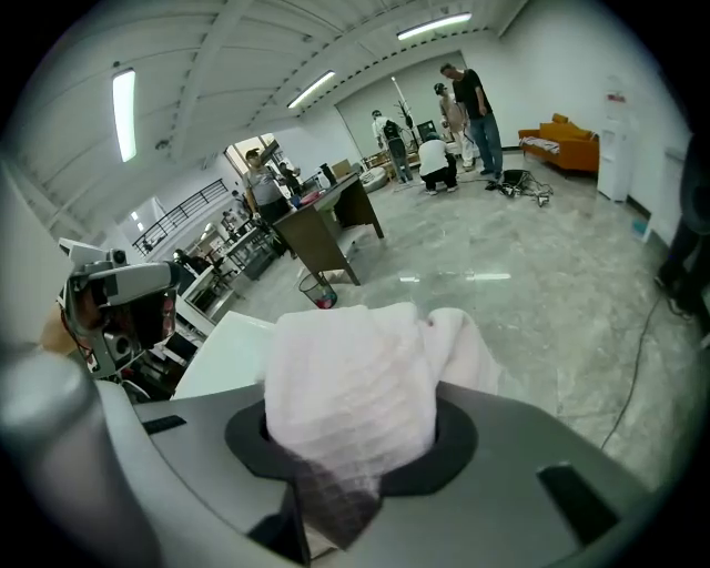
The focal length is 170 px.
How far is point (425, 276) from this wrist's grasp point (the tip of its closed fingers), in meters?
1.183

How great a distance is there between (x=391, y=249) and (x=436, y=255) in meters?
0.486

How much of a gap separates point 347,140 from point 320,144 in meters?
0.881

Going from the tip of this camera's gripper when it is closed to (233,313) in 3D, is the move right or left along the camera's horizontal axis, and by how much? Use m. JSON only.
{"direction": "left", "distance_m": 0.653}

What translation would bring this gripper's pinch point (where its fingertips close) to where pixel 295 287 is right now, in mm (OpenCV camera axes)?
(-658, -59, 1878)

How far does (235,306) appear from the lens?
102.88 inches

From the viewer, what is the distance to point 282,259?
3114 millimetres

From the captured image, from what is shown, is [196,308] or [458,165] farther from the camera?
[458,165]

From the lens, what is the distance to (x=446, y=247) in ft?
4.054

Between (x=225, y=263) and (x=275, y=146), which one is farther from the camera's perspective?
(x=275, y=146)

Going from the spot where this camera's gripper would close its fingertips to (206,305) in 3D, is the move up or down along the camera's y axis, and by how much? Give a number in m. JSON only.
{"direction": "down", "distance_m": 0.268}

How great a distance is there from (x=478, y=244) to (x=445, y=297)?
0.585 meters

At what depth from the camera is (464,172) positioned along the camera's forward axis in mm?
2219

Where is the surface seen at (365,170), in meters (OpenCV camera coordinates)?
(0.451, -3.424, 4.224)

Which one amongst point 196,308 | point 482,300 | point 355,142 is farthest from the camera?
point 355,142

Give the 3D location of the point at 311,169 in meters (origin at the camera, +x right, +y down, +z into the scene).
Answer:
(-1.254, -3.863, 4.650)

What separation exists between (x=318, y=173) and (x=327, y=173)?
73 millimetres

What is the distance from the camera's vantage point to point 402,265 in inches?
53.25

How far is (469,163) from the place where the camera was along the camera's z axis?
2.177m

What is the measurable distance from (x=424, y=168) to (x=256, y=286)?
3.238m

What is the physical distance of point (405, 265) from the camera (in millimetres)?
1328

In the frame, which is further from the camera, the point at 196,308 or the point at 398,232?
the point at 196,308

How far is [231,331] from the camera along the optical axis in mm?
837

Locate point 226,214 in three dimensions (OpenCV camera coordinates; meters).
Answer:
(-4.080, -2.451, 4.528)

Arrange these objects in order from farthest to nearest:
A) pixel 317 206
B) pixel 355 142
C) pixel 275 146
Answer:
pixel 275 146, pixel 355 142, pixel 317 206

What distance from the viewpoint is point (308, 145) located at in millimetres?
4071

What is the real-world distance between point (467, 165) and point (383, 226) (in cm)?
220.6
